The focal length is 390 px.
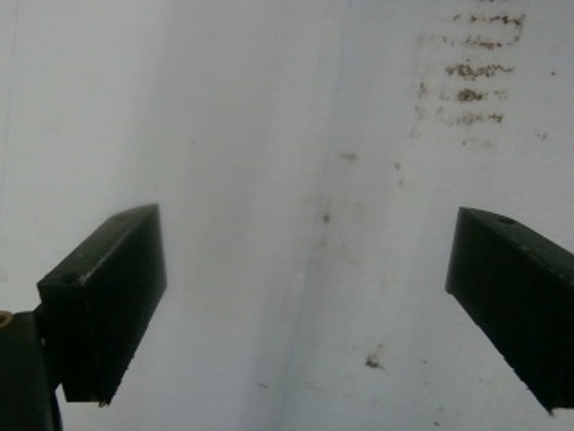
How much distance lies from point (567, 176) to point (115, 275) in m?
0.19

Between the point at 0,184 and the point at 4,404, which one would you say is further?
the point at 0,184

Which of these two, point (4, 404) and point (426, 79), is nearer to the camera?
point (4, 404)

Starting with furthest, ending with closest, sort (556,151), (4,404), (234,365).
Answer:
(234,365), (556,151), (4,404)

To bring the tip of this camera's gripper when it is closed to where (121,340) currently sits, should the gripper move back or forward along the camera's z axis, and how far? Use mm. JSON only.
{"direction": "back", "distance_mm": 34}

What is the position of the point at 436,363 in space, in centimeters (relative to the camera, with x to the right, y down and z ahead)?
(7.2, 7.1, 19.0)

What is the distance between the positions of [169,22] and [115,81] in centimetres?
4.1

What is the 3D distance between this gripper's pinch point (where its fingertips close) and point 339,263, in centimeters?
8.3

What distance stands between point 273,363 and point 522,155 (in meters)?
0.15

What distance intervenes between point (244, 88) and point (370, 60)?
6.1 cm

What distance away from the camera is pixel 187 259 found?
200mm

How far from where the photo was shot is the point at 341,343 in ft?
0.64

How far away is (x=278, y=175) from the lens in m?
0.19

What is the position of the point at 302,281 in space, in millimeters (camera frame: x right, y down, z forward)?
(7, 33, 194)

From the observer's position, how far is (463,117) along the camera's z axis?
18.1cm

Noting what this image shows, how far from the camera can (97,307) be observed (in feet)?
0.23

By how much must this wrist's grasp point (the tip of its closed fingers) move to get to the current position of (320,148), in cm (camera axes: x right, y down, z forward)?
(1.1, -3.9, 7.6)

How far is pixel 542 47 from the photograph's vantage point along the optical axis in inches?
6.92

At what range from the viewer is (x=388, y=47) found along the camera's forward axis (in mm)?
182

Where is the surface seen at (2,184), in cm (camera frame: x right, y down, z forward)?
(-16.0, -1.8, 20.8)

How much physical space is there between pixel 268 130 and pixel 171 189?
0.192 ft

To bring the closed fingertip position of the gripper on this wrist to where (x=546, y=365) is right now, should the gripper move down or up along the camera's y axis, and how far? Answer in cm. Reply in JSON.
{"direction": "down", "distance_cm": 2.2}

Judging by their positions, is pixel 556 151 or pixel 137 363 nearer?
pixel 556 151

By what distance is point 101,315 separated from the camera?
0.07 metres

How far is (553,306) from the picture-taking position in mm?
73

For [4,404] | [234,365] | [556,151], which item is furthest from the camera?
[234,365]

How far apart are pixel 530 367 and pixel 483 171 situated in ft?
0.40
